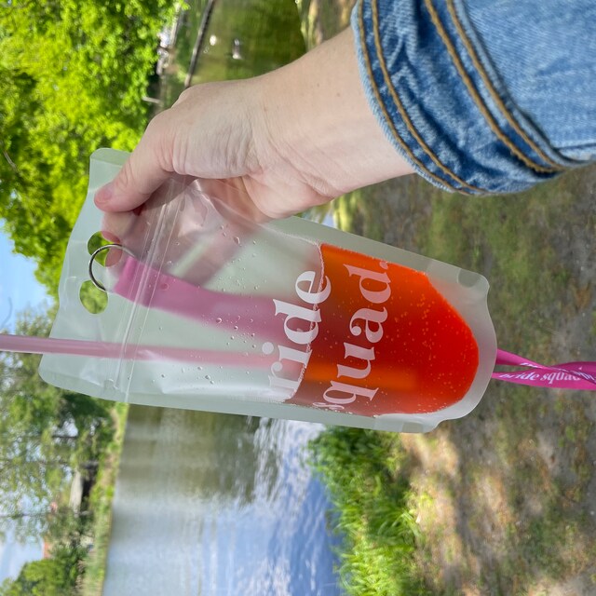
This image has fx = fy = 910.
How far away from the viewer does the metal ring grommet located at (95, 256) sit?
roughly 47 cm

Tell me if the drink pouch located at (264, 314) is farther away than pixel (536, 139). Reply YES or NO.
YES

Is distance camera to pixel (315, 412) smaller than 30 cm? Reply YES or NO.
NO

